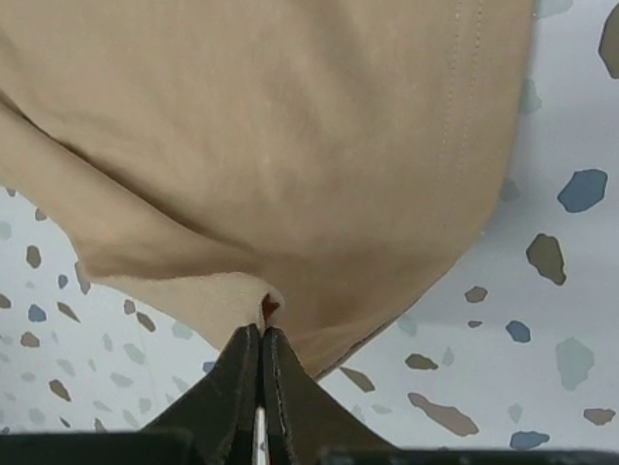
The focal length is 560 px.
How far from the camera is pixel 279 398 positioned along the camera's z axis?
93mm

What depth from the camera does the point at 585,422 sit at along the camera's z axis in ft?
0.695

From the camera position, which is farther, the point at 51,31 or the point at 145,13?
the point at 51,31

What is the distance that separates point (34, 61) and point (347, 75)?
6.41 inches

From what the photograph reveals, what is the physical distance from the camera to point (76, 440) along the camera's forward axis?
3.2cm

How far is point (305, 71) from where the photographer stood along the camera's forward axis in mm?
211

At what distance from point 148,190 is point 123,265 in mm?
43

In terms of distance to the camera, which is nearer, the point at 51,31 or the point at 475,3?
the point at 475,3

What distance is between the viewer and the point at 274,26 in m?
0.210

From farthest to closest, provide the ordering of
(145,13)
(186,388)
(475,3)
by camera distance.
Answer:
1. (186,388)
2. (145,13)
3. (475,3)

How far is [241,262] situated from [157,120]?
0.244 ft

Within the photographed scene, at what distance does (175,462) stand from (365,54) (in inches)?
7.36

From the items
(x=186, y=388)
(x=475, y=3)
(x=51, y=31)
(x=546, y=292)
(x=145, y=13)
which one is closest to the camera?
(x=475, y=3)

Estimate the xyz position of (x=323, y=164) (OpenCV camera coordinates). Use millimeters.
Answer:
(5, -26, 220)

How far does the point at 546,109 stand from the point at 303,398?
13.6 centimetres

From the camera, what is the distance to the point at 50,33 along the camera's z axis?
0.258 metres

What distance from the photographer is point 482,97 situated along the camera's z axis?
7.47 inches

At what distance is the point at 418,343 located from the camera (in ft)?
0.755

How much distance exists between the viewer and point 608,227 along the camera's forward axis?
0.188m

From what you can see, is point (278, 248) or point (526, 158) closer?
point (526, 158)

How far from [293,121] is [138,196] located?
94mm

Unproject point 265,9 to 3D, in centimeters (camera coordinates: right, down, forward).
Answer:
(-1.6, -8.2, 20.9)

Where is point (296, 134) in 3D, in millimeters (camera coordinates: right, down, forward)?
(-5, -38, 221)
